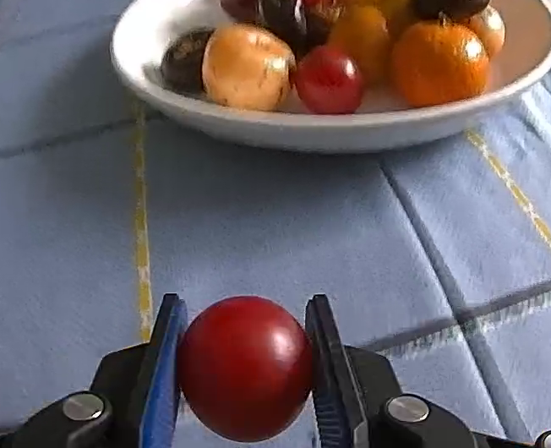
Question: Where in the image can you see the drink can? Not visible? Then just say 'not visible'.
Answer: not visible

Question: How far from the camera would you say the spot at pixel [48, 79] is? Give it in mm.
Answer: 317 mm

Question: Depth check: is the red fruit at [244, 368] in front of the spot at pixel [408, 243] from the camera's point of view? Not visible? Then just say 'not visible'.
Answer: yes

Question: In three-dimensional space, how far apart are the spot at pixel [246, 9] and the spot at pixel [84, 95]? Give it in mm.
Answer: 113 mm

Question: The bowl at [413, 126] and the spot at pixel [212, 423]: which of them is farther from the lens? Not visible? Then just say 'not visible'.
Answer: the bowl at [413, 126]

